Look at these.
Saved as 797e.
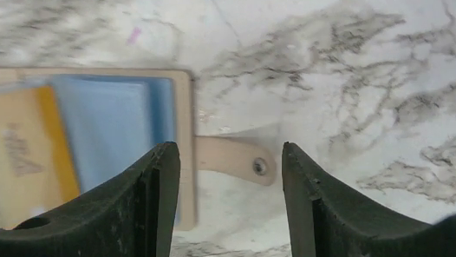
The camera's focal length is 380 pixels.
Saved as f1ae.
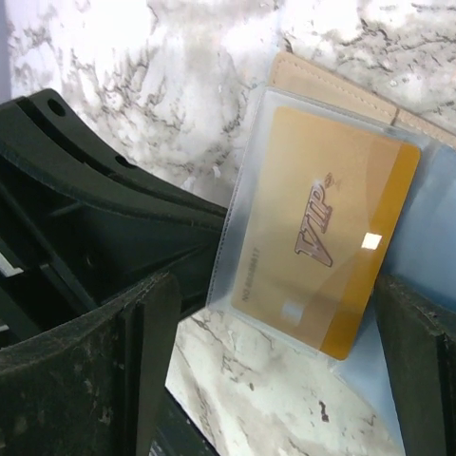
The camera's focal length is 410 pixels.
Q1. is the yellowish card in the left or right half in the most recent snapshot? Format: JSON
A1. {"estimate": "right"}

